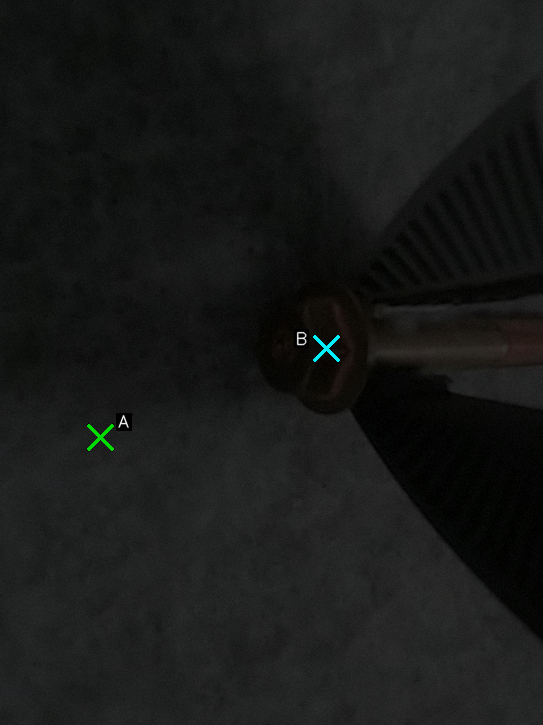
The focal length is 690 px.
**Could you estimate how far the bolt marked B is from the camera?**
11.0 centimetres

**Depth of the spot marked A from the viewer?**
11.4 centimetres

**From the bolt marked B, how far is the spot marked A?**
4.0 centimetres

